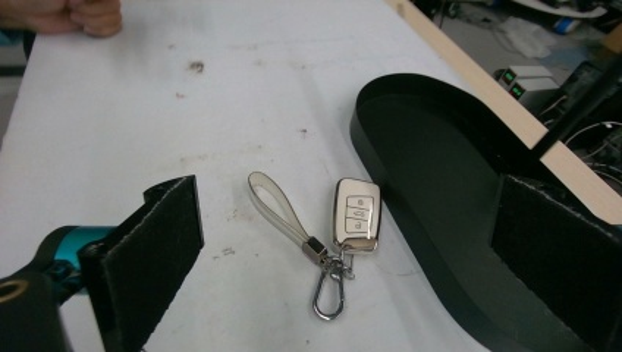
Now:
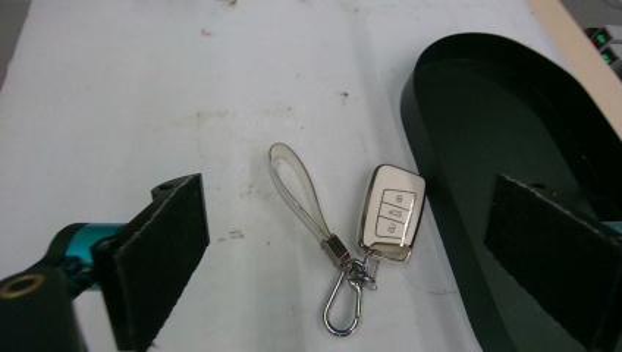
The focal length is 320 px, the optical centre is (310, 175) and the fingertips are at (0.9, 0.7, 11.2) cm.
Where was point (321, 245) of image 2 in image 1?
[302, 249]
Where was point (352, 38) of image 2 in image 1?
[303, 88]
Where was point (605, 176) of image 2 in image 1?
[516, 168]
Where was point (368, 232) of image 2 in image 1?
[340, 231]
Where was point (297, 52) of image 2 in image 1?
[259, 103]
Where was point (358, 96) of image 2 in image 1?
[315, 131]
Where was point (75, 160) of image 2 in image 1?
[74, 208]
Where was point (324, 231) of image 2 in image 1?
[304, 235]
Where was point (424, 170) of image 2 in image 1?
[377, 179]
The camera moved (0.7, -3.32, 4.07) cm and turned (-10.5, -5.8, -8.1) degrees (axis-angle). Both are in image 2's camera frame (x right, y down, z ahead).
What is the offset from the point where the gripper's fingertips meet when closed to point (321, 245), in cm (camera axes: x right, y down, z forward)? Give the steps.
In image 1: (302, 249)
Lens distortion: small
With the camera's turn undone = (302, 249) rotated by (10.5, 5.8, 8.1) degrees = (328, 190)
Parallax in y = 190 - 245 = -55 px
Pixels from centre = 190 - 175 = 15 px
Depth = (focal length * move down - pixels from centre * move ahead) / parallax = (320 * (-3.32) - 15 * 4.07) / (-55) = (-1062.4 - 61.05) / (-55) = -1123.45 / (-55) = 20.4 cm
Right of the camera = (x - centre x) * depth / focal length = (321 - 310) * 20.4 / 320 = 0.7 cm
Down from the camera = (y - centre y) * depth / focal length = (245 - 175) * 20.4 / 320 = 4.5 cm
From the fingertips = (right, down, depth) - fingertips = (0.7, 4.5, 20.4) - (0.9, 0.7, 11.2) = (-0.2, 3.8, 9.2) cm
Would closing now pinch that exact spot? no
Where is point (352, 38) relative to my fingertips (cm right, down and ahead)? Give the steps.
In image 1: (303, 88)
Lens distortion: small
With the camera's turn undone = (303, 88) rotated by (10.5, 5.8, 8.1) degrees = (354, 23)
Parallax in y = 23 - 38 = -15 px
Pixels from centre = 23 - 175 = -152 px
Depth = (focal length * move down - pixels from centre * move ahead) / parallax = (320 * (-3.32) - (-152) * 4.07) / (-15) = (-1062.4 - (-618.64)) / (-15) = -443.76 / (-15) = 29.6 cm
Right of the camera = (x - centre x) * depth / focal length = (352 - 310) * 29.6 / 320 = 3.9 cm
Down from the camera = (y - centre y) * depth / focal length = (38 - 175) * 29.6 / 320 = -12.7 cm
From the fingertips = (right, down, depth) - fingertips = (3.9, -12.7, 29.6) - (0.9, 0.7, 11.2) = (3.0, -13.4, 18.4) cm
Would closing now pinch that exact spot? no
